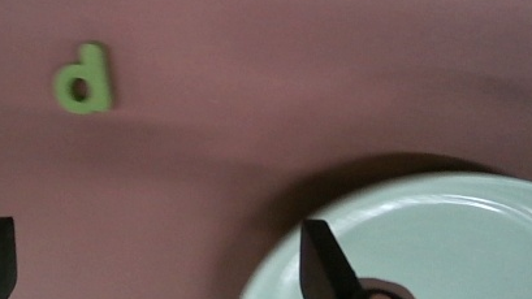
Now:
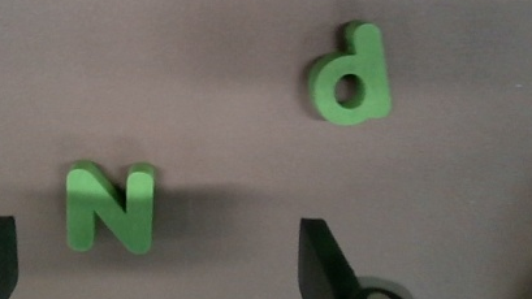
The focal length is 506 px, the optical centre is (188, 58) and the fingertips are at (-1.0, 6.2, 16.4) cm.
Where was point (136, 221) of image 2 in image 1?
out of view
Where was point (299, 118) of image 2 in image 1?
[46, 105]
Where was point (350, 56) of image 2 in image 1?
[79, 65]
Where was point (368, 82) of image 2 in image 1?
[93, 85]
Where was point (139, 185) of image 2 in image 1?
out of view
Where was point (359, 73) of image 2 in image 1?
[86, 78]
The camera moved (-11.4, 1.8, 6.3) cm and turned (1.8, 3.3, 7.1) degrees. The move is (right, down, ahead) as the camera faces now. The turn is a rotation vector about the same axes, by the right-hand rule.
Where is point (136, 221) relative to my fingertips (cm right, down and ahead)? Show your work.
Match in image 1: out of view, so can't triangulate
Estimated depth ≈ 17.3 cm
Right of the camera = (x − centre x) × depth ÷ focal length = (136 − 188) × 17.3 ÷ 506 = -1.8 cm
Down from the camera = (y − centre y) × depth ÷ focal length = (221 − 58) × 17.3 ÷ 506 = 5.6 cm
Offset = (right, down, depth) − fingertips = (-1.8, 5.6, 17.3) − (-1.0, 6.2, 16.4) = (-0.8, -0.6, 0.9) cm
Would closing now pinch that exact spot? maybe
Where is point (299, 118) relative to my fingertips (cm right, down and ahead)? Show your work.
Match in image 1: (46, 105)
Lens distortion: small
With the camera's turn undone = (46, 105) rotated by (-1.8, -3.3, -7.1) degrees = (22, 141)
Shift in x = 22 − 299 = -277 px
Pixels from centre = 22 − 188 = -166 px
Depth = (focal length × move right − pixels from centre × move ahead) ÷ shift = (506 × (-11.4) − (-166) × 6.3) ÷ (-277) = (-5768.4 − (-1045.8)) ÷ (-277) = -4722.6 ÷ (-277) = 17.0 cm
Right of the camera = (x − centre x) × depth ÷ focal length = (299 − 188) × 17.0 ÷ 506 = 3.7 cm
Down from the camera = (y − centre y) × depth ÷ focal length = (118 − 58) × 17.0 ÷ 506 = 2.0 cm
Offset = (right, down, depth) − fingertips = (3.7, 2.0, 17.0) − (-1.0, 6.2, 16.4) = (4.7, -4.2, 0.6) cm
Would closing now pinch that exact spot? no
